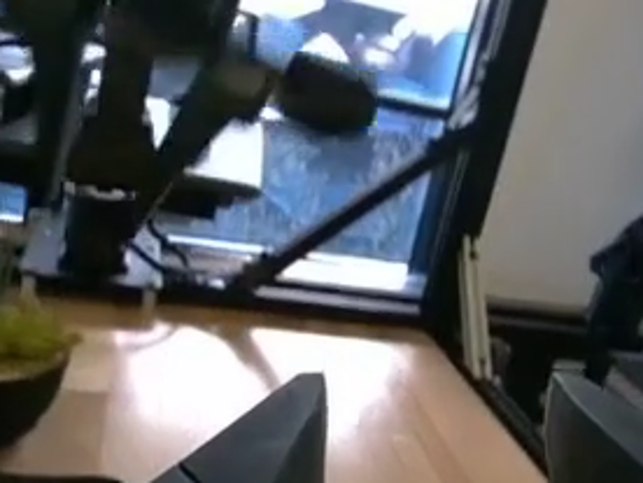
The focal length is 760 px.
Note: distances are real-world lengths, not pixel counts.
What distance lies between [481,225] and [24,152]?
59.5 cm

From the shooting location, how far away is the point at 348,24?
322.2 cm

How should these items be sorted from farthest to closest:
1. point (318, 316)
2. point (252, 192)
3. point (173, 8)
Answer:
point (252, 192)
point (318, 316)
point (173, 8)

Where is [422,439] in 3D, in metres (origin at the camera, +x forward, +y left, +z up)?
(0.583, -0.080, -0.156)

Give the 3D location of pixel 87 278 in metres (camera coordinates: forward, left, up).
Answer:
(0.721, 0.219, -0.036)

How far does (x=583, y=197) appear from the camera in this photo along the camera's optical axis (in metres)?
3.001

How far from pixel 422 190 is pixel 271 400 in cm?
74.3

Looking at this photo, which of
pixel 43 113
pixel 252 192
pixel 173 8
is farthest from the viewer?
pixel 252 192

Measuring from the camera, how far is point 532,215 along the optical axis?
3030 mm

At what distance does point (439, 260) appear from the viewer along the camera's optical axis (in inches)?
31.21

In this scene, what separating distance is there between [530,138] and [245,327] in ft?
7.864

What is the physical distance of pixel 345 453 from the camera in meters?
0.541

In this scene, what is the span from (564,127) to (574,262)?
585 mm

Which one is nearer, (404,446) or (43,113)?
(43,113)

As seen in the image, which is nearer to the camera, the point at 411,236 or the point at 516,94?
the point at 516,94

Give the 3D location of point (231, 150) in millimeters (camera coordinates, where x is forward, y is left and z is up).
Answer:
(1192, 138, 140)

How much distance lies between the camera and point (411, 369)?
0.710m

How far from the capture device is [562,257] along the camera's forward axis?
10.184 feet

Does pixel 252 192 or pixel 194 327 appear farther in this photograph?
pixel 252 192

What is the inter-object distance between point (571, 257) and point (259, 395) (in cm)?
273.4

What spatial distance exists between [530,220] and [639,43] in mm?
784

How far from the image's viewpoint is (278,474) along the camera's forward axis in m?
0.070

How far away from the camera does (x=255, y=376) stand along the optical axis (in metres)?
0.635
